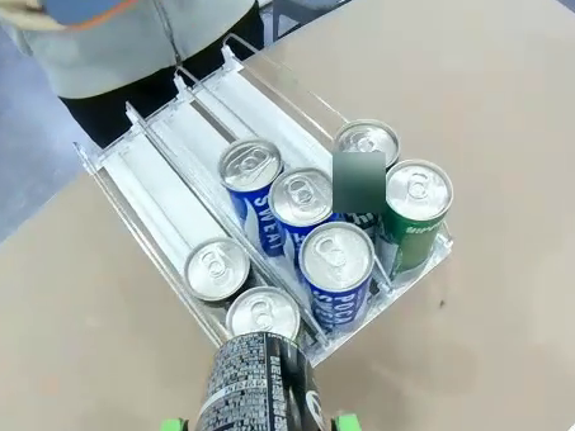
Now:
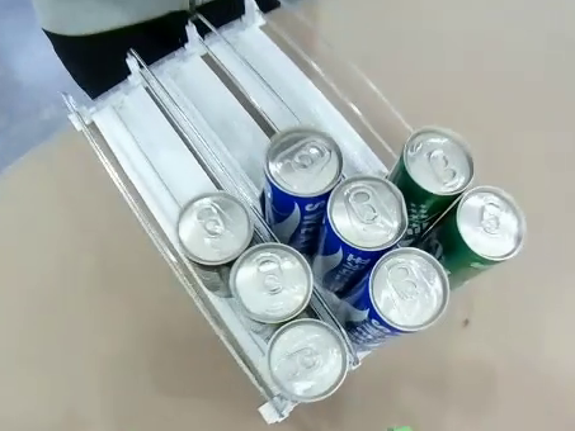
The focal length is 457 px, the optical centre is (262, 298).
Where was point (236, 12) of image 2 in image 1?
[218, 62]
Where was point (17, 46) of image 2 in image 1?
[49, 119]
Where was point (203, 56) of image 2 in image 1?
[192, 103]
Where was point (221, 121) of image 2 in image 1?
[207, 154]
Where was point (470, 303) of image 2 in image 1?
[444, 284]
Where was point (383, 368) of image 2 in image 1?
[364, 353]
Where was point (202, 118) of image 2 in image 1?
[191, 154]
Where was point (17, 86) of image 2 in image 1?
[53, 157]
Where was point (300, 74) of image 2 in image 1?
[273, 106]
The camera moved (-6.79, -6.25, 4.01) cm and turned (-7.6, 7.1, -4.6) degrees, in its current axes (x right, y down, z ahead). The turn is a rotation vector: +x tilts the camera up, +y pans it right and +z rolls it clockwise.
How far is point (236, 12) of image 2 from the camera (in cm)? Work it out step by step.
In image 1: (218, 62)
Lens distortion: too large to triangulate
Depth by eye ≈ 50.5 cm
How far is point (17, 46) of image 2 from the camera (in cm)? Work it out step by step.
In image 1: (49, 119)
Lens distortion: too large to triangulate
Depth by eye ≈ 153.1 cm
